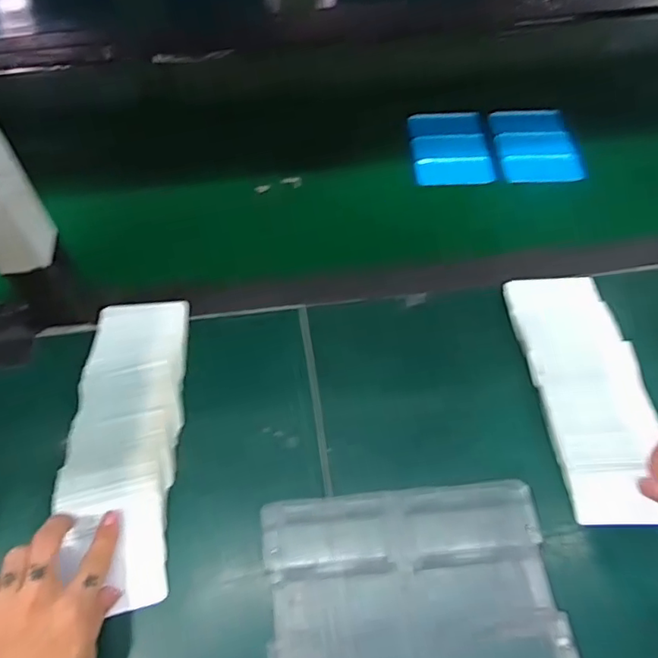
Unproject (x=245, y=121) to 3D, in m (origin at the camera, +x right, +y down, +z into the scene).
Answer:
(-0.131, -0.324, 0.834)

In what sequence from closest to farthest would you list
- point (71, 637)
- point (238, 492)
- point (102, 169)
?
point (71, 637), point (238, 492), point (102, 169)

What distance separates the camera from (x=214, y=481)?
1.500 feet

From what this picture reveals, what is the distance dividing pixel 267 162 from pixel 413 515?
1.993 feet

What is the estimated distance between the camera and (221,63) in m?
0.794

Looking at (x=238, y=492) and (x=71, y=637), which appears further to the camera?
(x=238, y=492)

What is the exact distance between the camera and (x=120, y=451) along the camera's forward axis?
44.6cm

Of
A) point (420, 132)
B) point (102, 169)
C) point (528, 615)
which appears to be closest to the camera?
point (528, 615)

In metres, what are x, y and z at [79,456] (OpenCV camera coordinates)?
(-0.204, 0.103, 0.442)

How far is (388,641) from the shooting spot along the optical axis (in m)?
0.396

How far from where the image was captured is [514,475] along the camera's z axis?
0.467 meters

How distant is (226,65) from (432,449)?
63.7 centimetres

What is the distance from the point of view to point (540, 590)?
0.411 metres

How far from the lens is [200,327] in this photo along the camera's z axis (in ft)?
1.680

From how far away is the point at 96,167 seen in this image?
2.499 feet

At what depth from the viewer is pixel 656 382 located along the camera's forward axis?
0.498 m

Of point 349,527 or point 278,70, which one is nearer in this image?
point 349,527

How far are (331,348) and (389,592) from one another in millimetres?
203

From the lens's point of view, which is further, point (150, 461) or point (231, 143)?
point (231, 143)

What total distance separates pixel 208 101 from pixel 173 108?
0.178 ft

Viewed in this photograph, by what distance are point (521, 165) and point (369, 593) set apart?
0.484 metres

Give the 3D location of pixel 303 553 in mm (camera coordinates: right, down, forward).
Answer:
(-20, 168, 423)

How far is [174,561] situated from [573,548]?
0.306 meters
